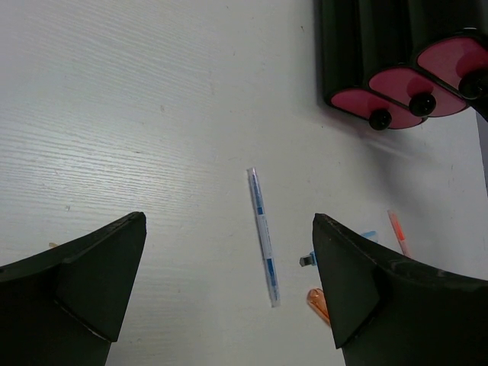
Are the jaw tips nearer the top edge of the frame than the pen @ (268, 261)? yes
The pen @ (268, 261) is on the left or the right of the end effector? right
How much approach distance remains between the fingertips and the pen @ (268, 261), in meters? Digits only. 0.063
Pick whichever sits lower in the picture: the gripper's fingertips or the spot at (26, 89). the gripper's fingertips
